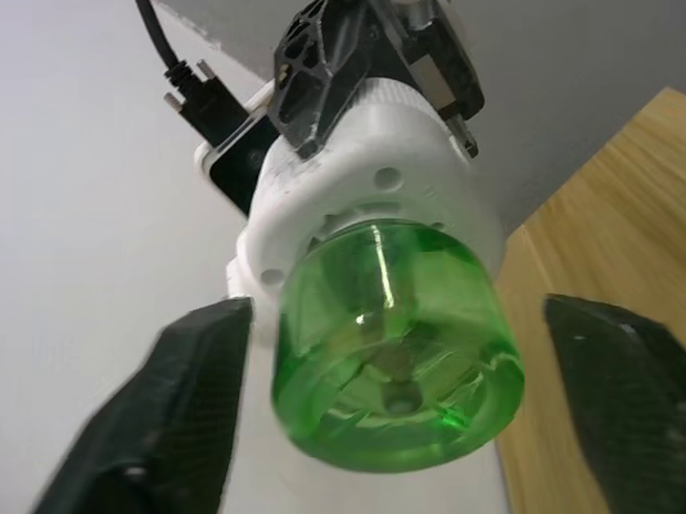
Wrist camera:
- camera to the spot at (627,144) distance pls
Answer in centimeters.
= 58.1
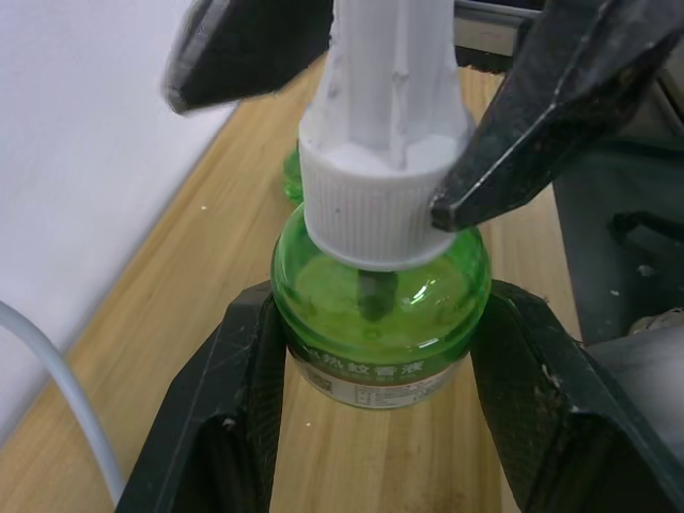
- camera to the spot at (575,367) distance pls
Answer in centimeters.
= 6.1
